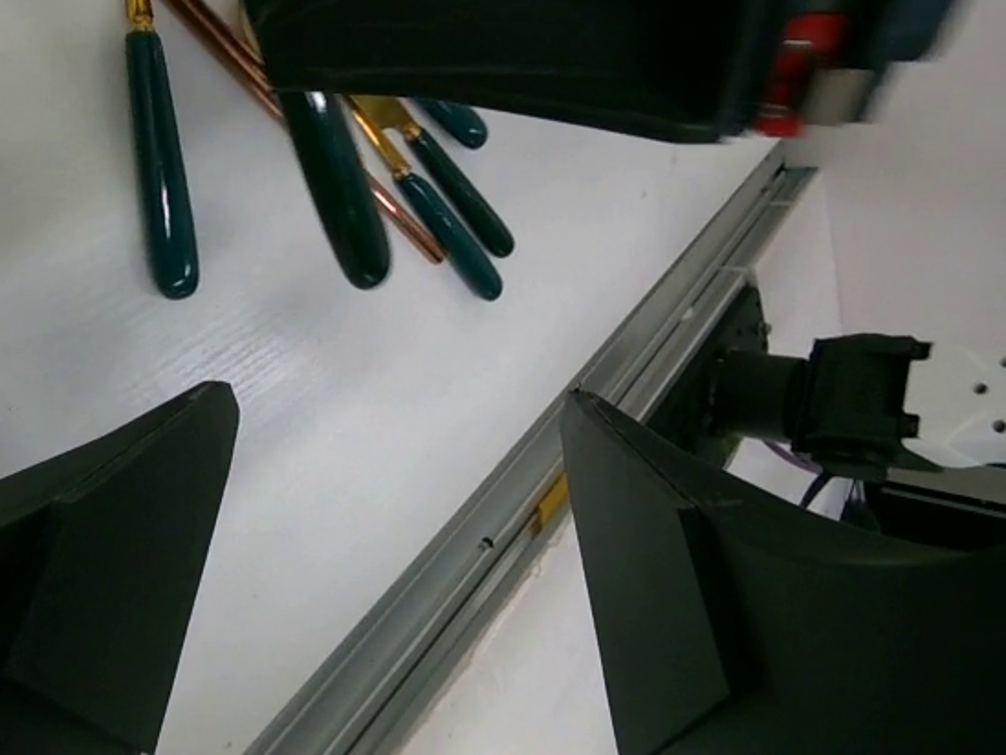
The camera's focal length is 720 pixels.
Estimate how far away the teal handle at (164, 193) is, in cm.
22.4
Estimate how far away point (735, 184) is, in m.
0.565
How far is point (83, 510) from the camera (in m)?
0.087
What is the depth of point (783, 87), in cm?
11.1
